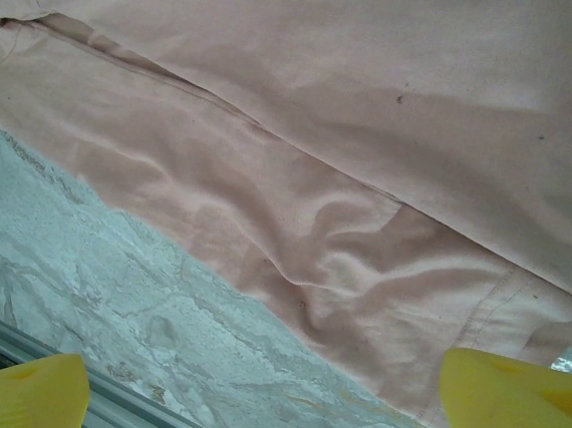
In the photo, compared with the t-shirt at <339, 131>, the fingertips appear lower.
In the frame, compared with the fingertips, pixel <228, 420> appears lower.
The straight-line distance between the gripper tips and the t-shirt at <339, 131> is 138 millimetres.
